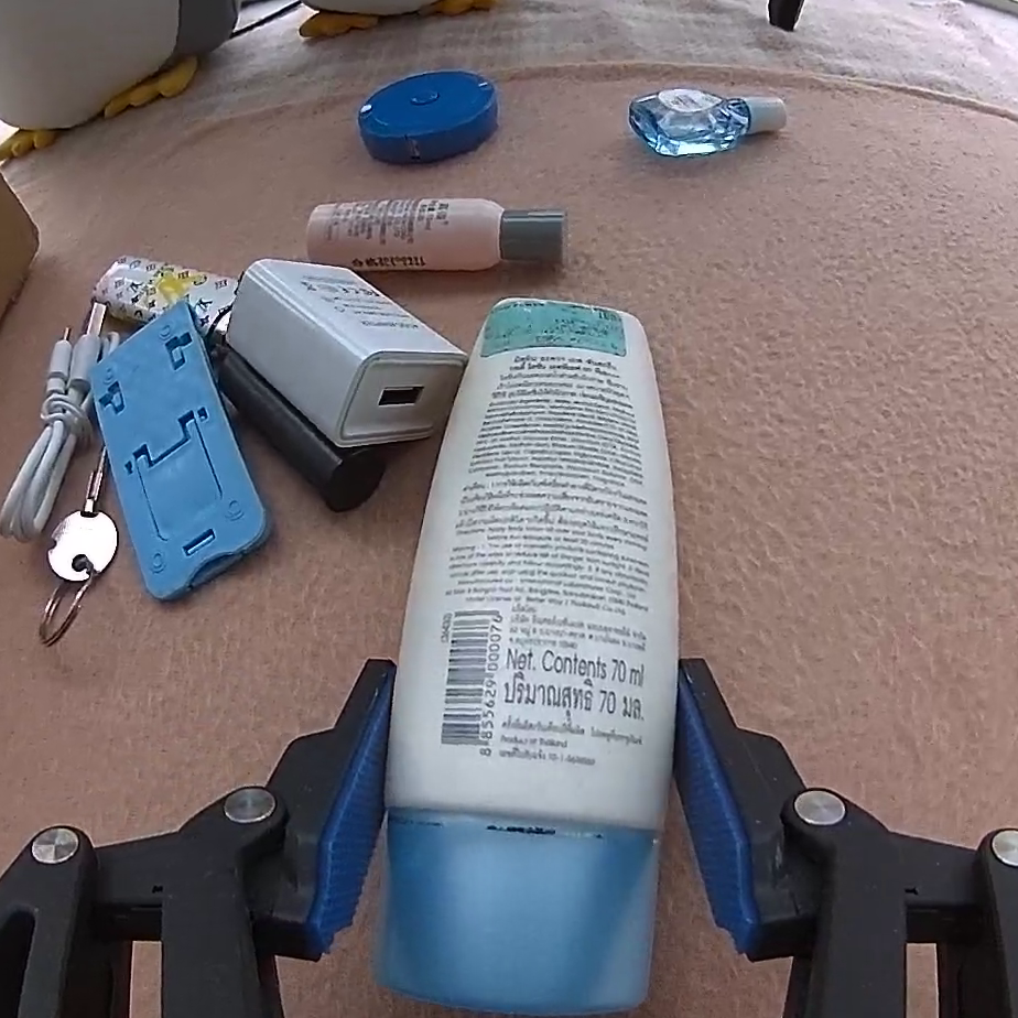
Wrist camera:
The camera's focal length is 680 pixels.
> Would the white charger have to move leftward in the picture to reach its centre?
no
> Poking the white lotion tube so it drifts toward the key located at 82,547: left or right side, as the camera sees it?
right
> Suppose the white charger gets nudged to the right in the picture; would it end up more centred?
yes
> Leave the leftmost of the two items and take the other. Which one gets taken, the white lotion tube or the key located at 82,547?
the white lotion tube
> Sweeping your eyes right to left across the picture, which one do you see second, the small blue bottle located at 694,125 or the black cylinder located at 310,440?
the black cylinder
> With pixel columns counted from the left edge, is the centre column minus the blue phone stand located at 177,452's column negative or positive?
positive
